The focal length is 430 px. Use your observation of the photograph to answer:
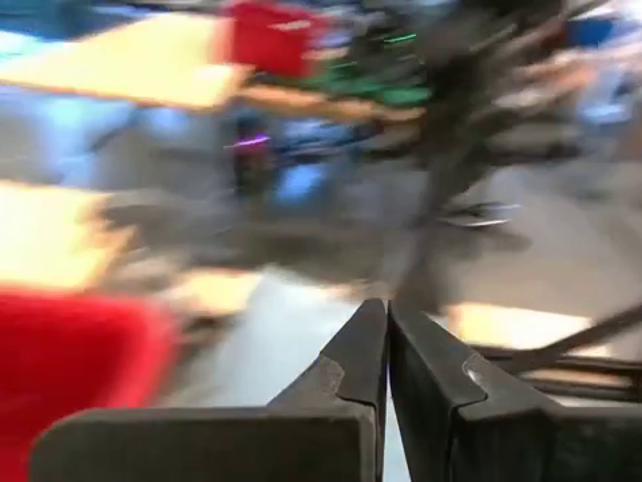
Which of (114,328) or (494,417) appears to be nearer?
(494,417)

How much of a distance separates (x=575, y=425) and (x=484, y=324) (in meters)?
0.776

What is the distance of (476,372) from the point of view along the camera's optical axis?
0.217 ft

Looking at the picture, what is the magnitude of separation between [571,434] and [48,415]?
19.65 inches

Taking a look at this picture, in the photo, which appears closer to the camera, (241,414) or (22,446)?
(241,414)

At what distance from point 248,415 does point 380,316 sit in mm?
61

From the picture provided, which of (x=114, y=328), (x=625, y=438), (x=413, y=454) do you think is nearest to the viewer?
(x=625, y=438)

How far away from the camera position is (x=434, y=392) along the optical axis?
0.065 meters

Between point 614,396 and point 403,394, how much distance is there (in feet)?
2.350

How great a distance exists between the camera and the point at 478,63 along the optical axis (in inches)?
16.74

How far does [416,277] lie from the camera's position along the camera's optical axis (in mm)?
598

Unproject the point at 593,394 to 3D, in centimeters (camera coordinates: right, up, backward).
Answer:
(41.3, -23.2, -62.7)

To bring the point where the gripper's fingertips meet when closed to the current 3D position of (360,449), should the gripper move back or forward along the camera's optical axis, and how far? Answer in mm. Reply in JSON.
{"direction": "back", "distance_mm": 72}

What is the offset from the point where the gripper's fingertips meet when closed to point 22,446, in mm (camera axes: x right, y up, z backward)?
(-310, -182, -328)

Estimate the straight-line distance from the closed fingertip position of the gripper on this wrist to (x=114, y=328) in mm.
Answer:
332

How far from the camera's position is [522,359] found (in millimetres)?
616

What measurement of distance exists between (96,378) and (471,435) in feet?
1.375

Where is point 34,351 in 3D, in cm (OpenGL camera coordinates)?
(-25.4, -9.8, -39.5)

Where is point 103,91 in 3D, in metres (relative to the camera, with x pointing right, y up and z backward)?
(-0.626, 0.431, -1.283)

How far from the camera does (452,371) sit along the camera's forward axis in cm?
6.7

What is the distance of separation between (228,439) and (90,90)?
1.470m

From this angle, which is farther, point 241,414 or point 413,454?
point 413,454

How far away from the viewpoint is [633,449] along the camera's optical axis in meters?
0.034

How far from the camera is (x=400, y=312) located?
96 millimetres

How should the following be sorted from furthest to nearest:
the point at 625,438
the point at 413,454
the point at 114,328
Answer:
the point at 114,328
the point at 413,454
the point at 625,438

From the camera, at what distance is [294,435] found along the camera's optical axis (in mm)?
36
